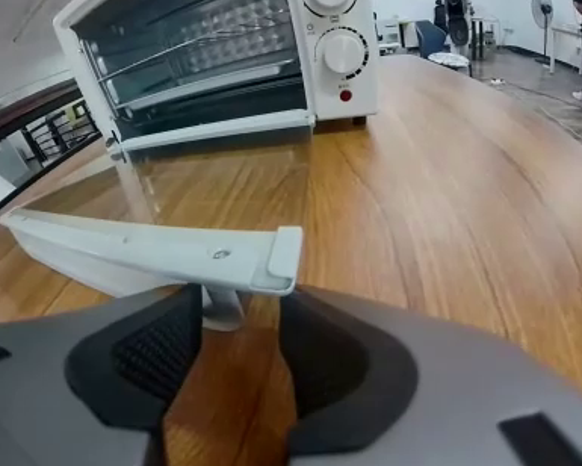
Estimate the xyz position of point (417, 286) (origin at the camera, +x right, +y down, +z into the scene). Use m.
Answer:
(0.066, 0.030, 0.120)

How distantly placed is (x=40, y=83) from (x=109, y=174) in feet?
22.215

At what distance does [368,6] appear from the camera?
0.145 meters

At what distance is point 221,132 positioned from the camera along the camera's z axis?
0.818 feet

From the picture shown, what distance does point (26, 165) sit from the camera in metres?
3.268

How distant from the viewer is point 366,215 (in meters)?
0.161

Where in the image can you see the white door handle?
[147,245]

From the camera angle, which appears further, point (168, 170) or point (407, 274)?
point (168, 170)

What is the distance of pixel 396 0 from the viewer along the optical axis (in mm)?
3024

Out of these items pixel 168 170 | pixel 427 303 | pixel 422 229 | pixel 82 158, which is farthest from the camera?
pixel 82 158

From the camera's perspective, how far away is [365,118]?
0.263 m

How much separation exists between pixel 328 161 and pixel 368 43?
12.1 cm

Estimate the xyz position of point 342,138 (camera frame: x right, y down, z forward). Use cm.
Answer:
(6.1, -10.2, 24.4)

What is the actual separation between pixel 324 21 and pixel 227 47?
12.13 inches

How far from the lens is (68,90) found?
41.6 cm

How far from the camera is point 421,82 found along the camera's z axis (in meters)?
0.361

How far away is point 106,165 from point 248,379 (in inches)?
16.32

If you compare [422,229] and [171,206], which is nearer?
[422,229]
